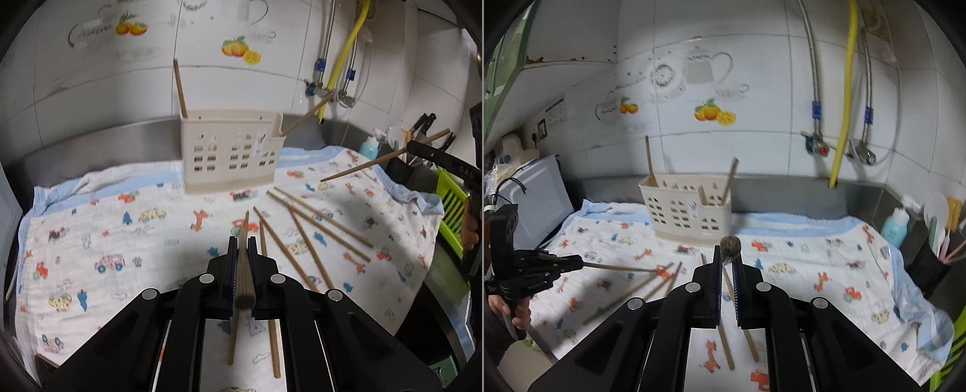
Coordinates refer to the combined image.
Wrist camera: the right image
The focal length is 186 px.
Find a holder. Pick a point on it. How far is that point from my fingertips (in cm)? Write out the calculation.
Where the fingertips would meet: pixel (726, 256), depth: about 12.9 cm
Holder: pixel (684, 210), depth: about 36.7 cm
Forward = object depth - fingertip depth = 36.7 - 12.9 = 23.8 cm
Right of the fingertips: about -8.1 cm
Down from the fingertips: about -2.7 cm
Distance = sqrt(forward^2 + right^2 + down^2) = sqrt(23.8^2 + (-8.1)^2 + (-2.7)^2) = 25.3 cm
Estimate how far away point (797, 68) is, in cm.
31.2
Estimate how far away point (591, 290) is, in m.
0.29
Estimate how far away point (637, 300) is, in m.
0.06
